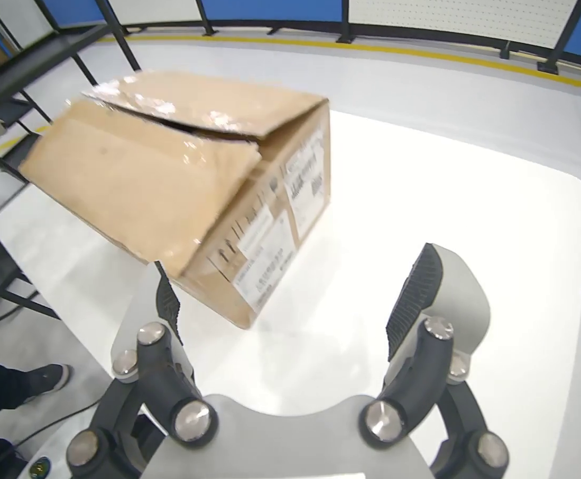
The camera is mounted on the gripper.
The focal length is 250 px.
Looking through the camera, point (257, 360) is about 12.1 inches away.
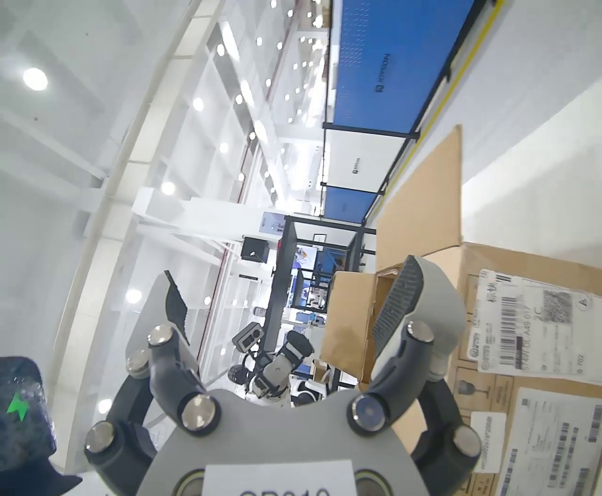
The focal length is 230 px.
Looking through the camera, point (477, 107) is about 61.9 inches away.
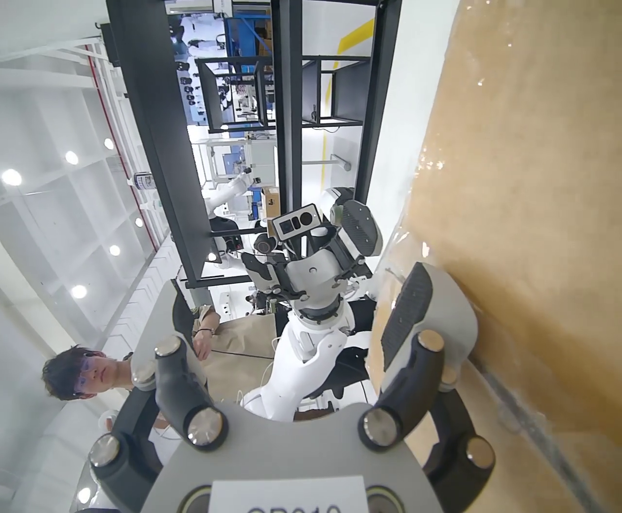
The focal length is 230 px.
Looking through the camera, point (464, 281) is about 4.1 inches away.
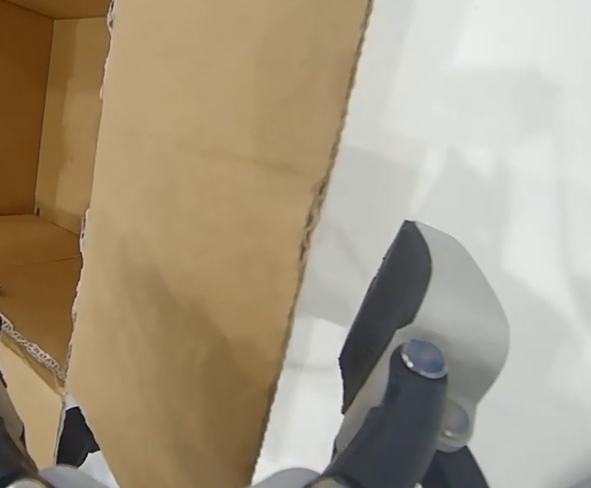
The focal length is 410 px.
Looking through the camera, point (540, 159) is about 9.2 inches away.
